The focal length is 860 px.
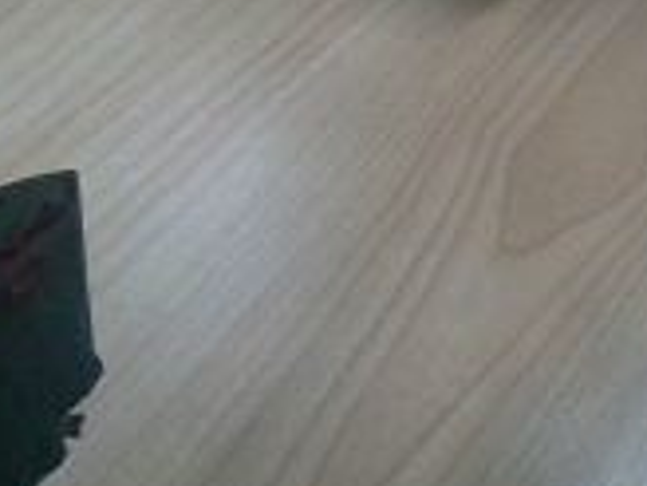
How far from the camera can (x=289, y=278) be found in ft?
0.465

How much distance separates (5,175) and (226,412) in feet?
0.193

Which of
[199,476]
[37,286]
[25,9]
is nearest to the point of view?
[37,286]

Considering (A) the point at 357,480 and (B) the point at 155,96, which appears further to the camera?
(B) the point at 155,96

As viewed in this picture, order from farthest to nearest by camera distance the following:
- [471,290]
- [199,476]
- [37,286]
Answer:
[471,290], [199,476], [37,286]

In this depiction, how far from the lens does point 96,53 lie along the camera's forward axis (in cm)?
16.8

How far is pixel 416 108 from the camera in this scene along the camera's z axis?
166mm

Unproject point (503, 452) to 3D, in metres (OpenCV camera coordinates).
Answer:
(0.027, 0.031, 0.127)

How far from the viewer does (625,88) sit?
17.5cm

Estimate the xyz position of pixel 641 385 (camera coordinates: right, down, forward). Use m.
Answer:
(0.051, 0.022, 0.136)

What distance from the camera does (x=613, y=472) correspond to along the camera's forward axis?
127 millimetres

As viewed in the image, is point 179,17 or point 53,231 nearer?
point 53,231

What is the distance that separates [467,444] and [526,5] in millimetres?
105

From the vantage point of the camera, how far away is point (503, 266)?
0.481 ft

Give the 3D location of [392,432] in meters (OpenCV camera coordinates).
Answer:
(0.010, 0.028, 0.128)

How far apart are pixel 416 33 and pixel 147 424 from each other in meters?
0.099

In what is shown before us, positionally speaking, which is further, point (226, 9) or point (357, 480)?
point (226, 9)

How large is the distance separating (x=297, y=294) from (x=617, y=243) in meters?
0.058

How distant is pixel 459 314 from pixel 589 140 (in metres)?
0.050

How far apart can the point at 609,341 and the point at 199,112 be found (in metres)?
0.084

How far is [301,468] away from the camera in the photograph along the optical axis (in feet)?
0.405

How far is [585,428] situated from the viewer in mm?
131

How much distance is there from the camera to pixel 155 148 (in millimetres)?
155
